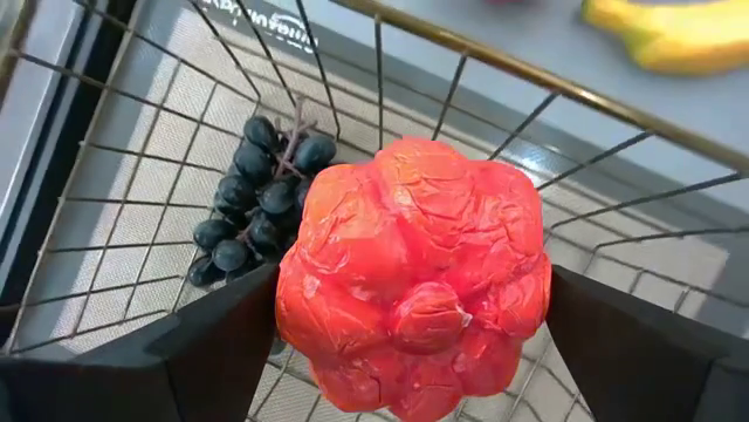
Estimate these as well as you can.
Measure the gap from the fingertips to the lumpy red fruit at (417, 276). Roughly is fine.
25 mm.

